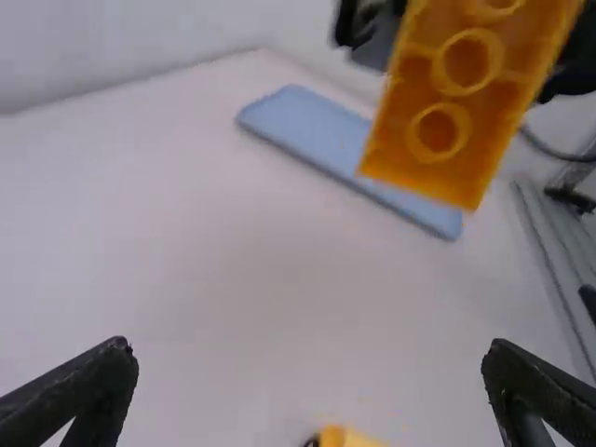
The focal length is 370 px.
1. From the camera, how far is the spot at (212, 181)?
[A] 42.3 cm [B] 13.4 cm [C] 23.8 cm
A
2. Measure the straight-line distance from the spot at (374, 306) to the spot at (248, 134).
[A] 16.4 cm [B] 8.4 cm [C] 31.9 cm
C
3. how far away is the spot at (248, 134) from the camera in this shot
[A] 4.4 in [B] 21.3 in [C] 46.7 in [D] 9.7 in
B
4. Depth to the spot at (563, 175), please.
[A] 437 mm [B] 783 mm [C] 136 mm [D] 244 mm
B
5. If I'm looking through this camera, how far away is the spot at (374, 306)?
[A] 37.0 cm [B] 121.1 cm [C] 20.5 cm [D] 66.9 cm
A
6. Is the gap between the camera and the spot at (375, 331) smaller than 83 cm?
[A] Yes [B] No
A
